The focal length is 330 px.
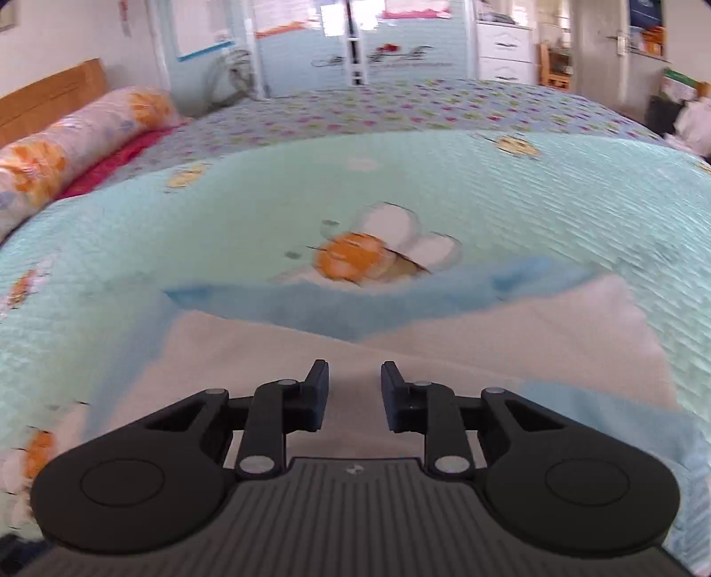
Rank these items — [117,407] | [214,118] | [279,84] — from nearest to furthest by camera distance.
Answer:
[117,407] → [214,118] → [279,84]

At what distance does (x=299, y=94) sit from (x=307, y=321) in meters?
1.140

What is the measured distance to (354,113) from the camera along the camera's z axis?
2.368ft

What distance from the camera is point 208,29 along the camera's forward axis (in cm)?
147.7

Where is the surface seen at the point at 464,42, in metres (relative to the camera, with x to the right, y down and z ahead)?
(0.650, -1.513, 1.531)

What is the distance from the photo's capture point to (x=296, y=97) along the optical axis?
103.2 cm

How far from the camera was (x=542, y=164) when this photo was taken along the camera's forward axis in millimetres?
406

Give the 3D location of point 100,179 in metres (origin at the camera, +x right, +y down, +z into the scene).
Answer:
(-0.775, -0.333, 0.736)

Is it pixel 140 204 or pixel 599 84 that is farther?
pixel 599 84

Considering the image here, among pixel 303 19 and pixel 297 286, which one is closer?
pixel 297 286

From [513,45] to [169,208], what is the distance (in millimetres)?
2169

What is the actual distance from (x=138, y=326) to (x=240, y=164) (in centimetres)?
36.8

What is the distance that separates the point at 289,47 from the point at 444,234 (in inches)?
80.17

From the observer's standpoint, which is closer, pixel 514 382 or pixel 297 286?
pixel 514 382

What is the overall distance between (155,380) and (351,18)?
83.86 inches

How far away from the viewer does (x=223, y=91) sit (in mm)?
1794

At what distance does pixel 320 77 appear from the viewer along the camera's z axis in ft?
5.795

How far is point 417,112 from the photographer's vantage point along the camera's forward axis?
2.234 feet

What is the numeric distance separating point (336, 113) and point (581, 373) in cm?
77.5

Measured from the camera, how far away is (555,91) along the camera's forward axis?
3.018 feet

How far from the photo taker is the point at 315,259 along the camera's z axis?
0.938 ft

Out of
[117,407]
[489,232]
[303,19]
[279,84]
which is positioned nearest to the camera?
[117,407]

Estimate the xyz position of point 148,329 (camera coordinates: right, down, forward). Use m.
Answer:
(-0.169, 0.032, 0.228)
